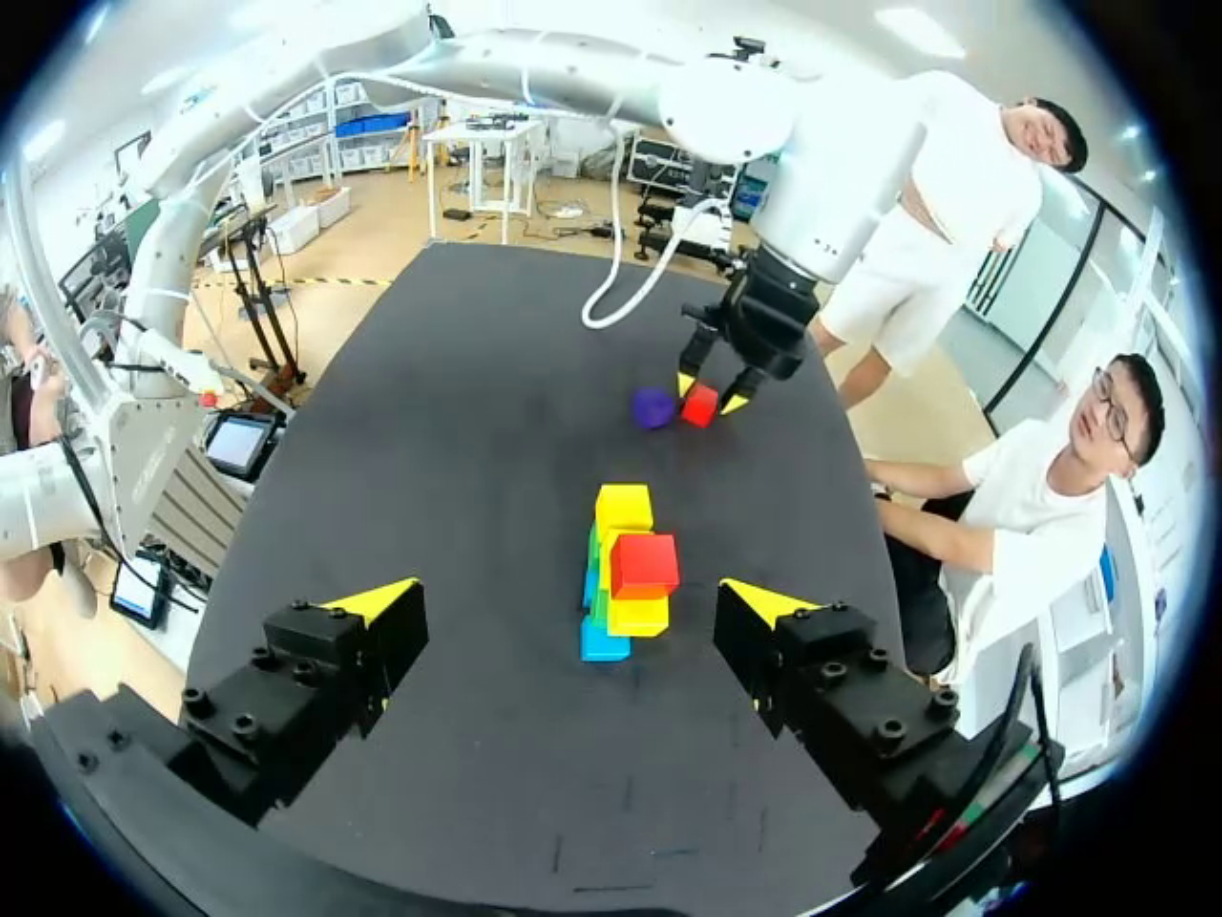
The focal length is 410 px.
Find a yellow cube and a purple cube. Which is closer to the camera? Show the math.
Yellow cube: pixel (621, 507), depth ≈ 25.4 cm
Purple cube: pixel (652, 402), depth ≈ 39.8 cm
Depths: 25.4 < 39.8
Closer: yellow cube
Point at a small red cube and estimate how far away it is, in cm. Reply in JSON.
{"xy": [701, 400], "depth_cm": 40.9}
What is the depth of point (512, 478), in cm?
35.8
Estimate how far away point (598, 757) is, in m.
0.222
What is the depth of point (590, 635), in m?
0.264
